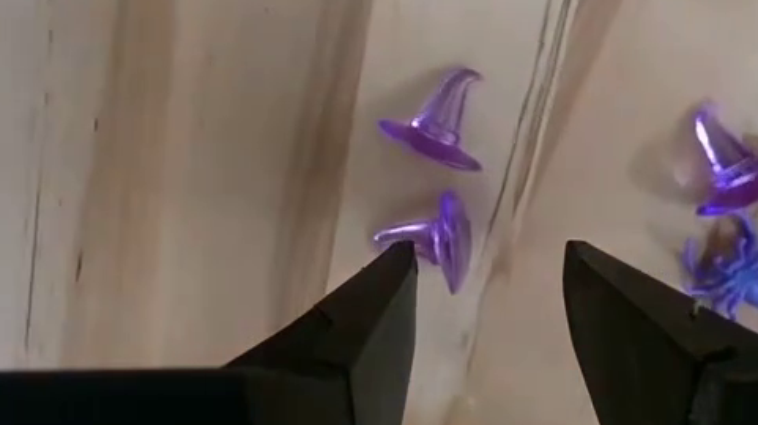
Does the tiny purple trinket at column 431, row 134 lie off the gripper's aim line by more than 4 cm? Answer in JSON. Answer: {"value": false}
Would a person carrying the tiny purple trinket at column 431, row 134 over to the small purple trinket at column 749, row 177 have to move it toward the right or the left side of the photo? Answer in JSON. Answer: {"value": "right"}
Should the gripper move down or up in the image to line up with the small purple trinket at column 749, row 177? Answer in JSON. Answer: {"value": "up"}
